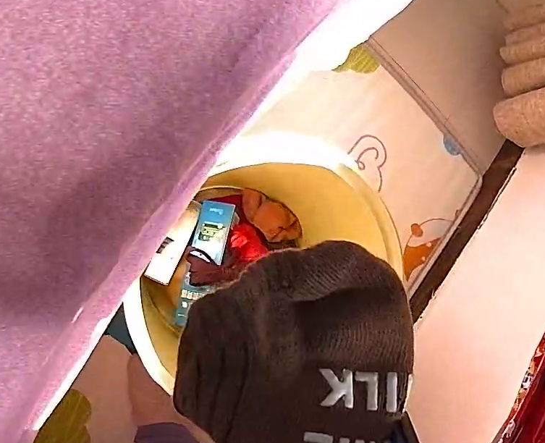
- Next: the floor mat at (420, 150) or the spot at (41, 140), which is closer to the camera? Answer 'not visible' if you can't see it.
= spot at (41, 140)
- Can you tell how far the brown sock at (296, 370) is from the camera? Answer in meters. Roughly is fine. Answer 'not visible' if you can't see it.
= 0.09
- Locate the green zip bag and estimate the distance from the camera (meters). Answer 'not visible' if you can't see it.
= not visible
